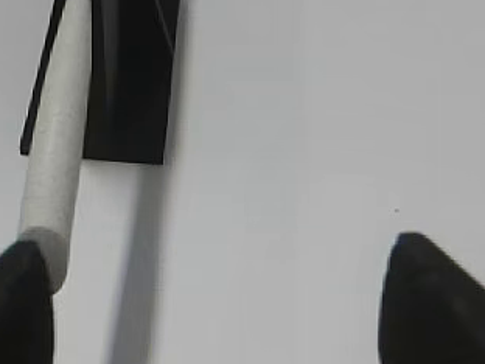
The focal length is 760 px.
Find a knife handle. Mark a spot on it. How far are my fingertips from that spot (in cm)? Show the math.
Where the fingertips would meet: pixel (222, 300), depth ≈ 12.1 cm
Knife handle: pixel (59, 131), depth ≈ 27.3 cm
Forward = object depth - fingertip depth = 27.3 - 12.1 = 15.2 cm
Right of the fingertips ≈ -6.0 cm
Down from the fingertips ≈ -2.9 cm
Distance = sqrt(forward^2 + right^2 + down^2) = sqrt(15.2^2 + (-6.0)^2 + (-2.9)^2) = 16.6 cm
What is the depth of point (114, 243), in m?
0.383
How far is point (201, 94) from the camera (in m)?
0.449
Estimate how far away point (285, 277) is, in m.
0.381
